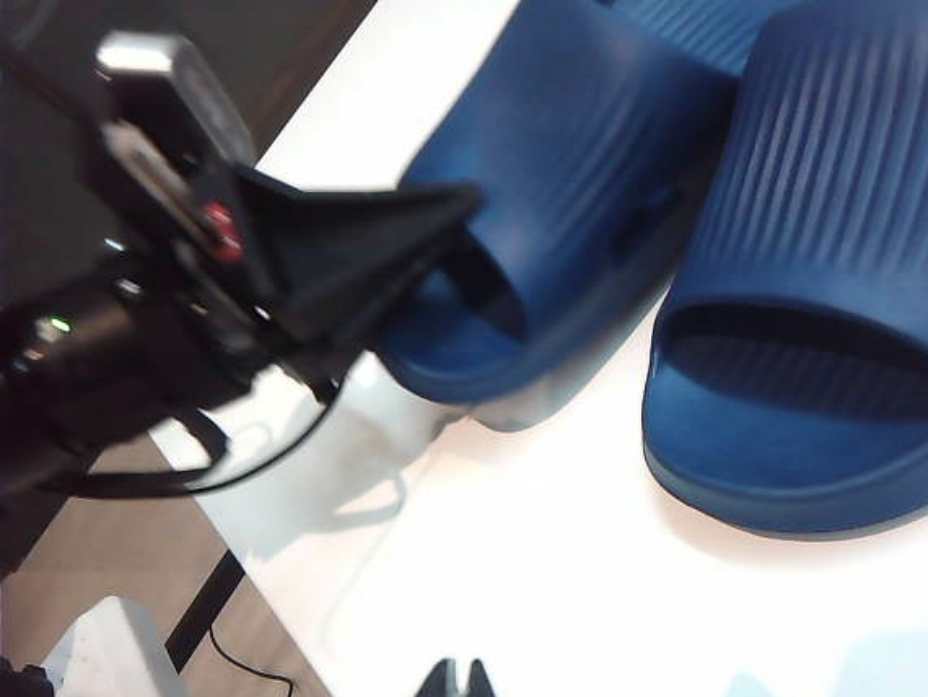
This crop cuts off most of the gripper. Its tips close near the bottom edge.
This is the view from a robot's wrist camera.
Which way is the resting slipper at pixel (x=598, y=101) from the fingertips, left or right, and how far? right by 2.8 cm
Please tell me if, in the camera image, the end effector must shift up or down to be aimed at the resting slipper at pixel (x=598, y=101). up
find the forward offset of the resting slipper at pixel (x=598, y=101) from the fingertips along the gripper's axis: 20.2 cm
